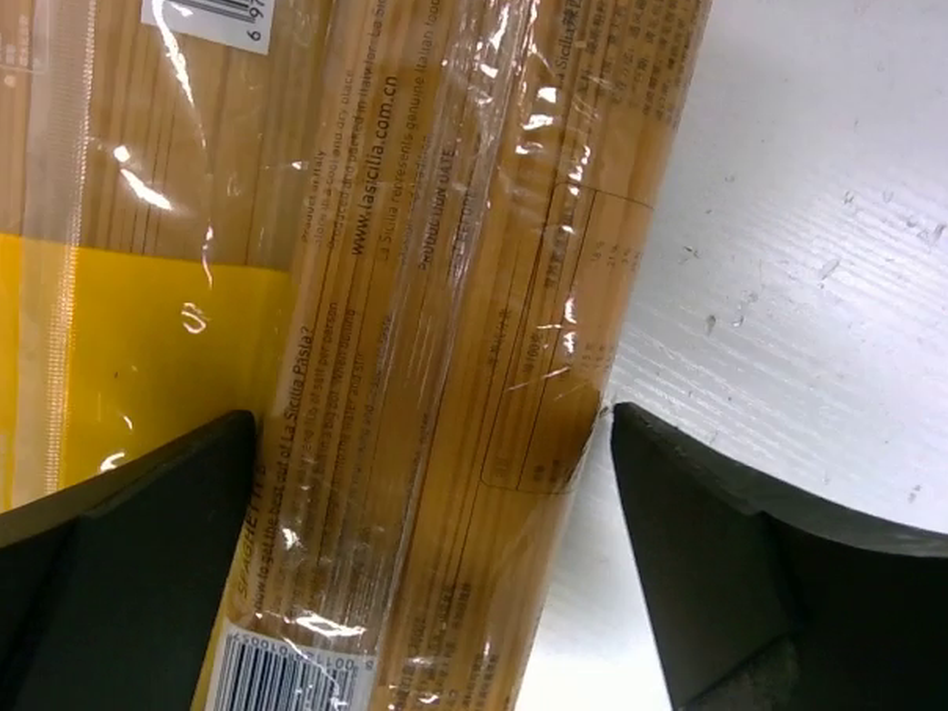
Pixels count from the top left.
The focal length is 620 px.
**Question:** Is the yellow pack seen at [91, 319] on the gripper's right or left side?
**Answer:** left

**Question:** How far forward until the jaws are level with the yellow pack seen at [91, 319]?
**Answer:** 0.5 centimetres

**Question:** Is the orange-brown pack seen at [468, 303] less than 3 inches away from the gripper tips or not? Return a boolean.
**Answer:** true

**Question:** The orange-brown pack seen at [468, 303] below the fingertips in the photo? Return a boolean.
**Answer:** false

